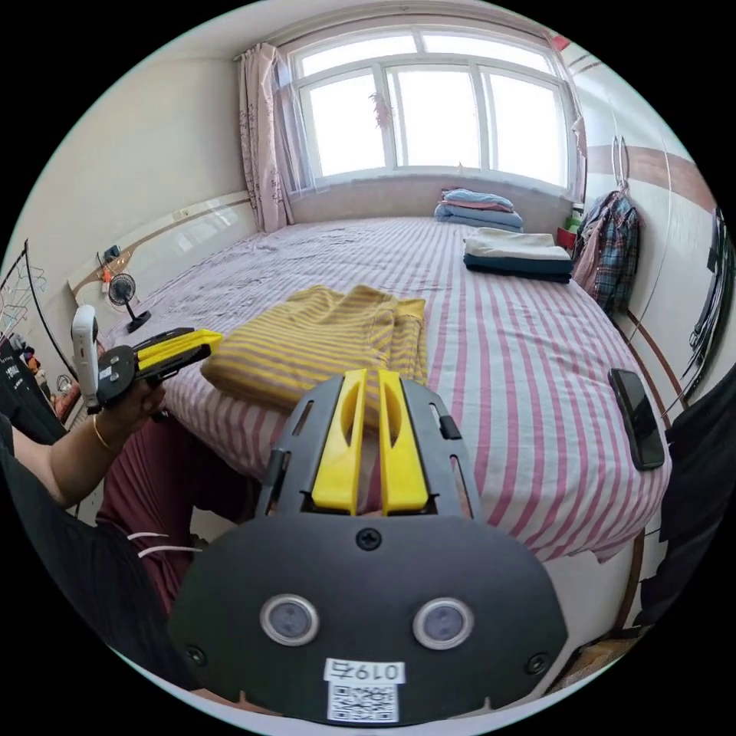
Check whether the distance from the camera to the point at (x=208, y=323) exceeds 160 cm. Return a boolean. False
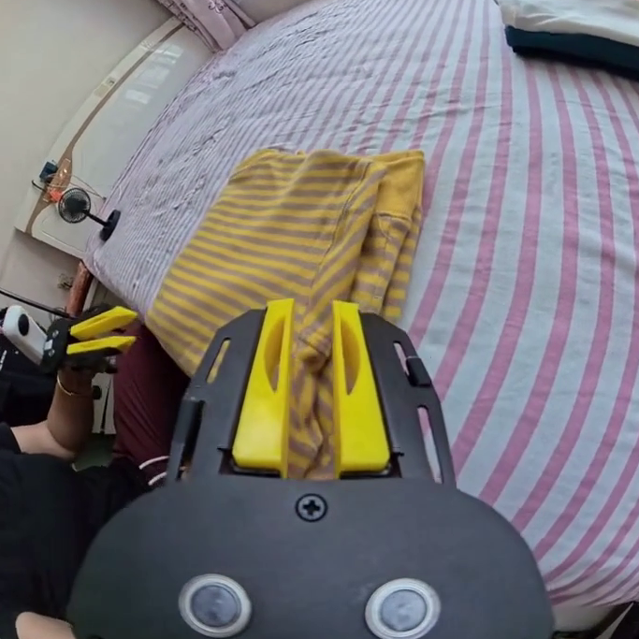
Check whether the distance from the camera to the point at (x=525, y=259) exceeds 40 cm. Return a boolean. False
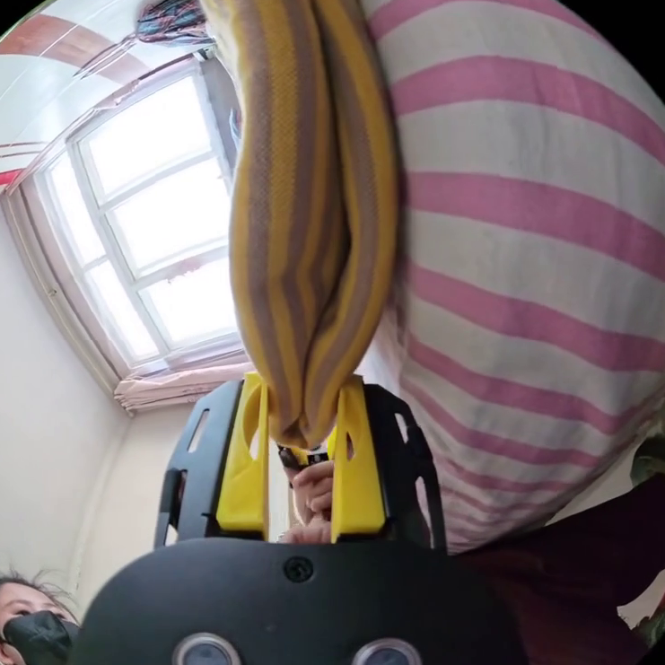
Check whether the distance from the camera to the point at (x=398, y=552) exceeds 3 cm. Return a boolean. True
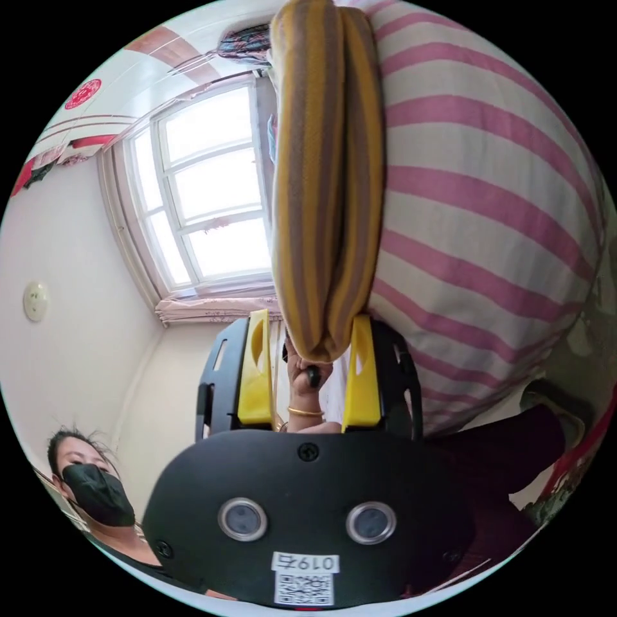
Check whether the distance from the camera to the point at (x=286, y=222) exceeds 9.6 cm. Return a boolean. False
